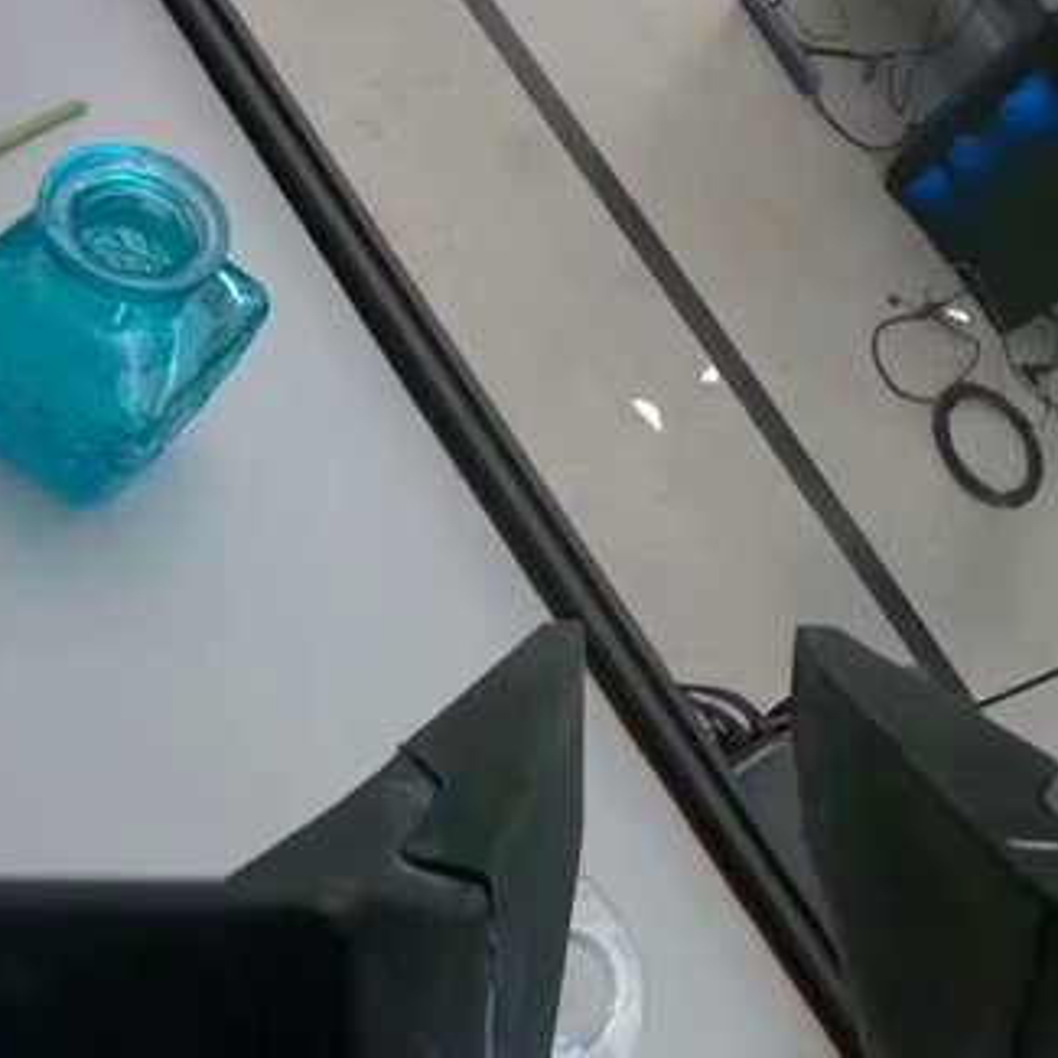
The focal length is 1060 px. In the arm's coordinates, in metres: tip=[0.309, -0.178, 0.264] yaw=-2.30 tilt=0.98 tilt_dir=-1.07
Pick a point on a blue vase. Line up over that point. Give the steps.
Blue vase: at (96, 327)
Going straight down, the gripper lands at: (221, 949)
Gap right in the picture ≈ -0.075 m
Gap up in the picture ≈ 0.135 m
Picture right, in the arm's axes = (cos(yaw), sin(yaw)) = (cos(-2.30), sin(-2.30)) = (-0.666, -0.746)
Picture up, in the arm's axes = (-sin(yaw), cos(yaw)) = (0.746, -0.666)
Move = gap right · picture right + gap up · picture up = -0.075 · (-0.666, -0.746) + 0.135 · (0.746, -0.666) = (0.151, -0.034) m
New position = tip + move = (0.309, -0.178) + (0.151, -0.034) = (0.460, -0.212) m
Distance to move = √(0.151² + (-0.034)²) = 0.155 m
Lined up already (within 0.02 m)? 0.155 ≥ 0.02, so no
